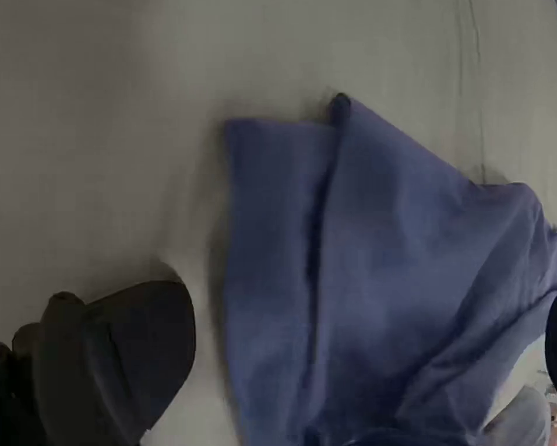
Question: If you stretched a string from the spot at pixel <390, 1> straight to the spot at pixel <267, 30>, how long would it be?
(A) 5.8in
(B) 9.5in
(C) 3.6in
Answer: (C)

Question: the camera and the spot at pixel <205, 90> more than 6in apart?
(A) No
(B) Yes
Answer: (A)

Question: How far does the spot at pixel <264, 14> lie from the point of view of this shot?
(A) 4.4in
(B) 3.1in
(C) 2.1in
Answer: (A)

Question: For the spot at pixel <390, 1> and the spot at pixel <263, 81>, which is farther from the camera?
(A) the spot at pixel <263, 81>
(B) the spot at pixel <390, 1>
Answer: (B)

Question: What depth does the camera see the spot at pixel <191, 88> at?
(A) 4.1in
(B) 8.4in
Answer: (A)

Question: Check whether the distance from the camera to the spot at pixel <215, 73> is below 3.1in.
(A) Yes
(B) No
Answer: (B)

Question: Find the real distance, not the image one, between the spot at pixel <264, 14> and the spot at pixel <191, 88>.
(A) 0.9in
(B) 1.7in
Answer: (B)

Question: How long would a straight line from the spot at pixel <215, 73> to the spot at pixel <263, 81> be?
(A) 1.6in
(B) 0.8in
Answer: (B)

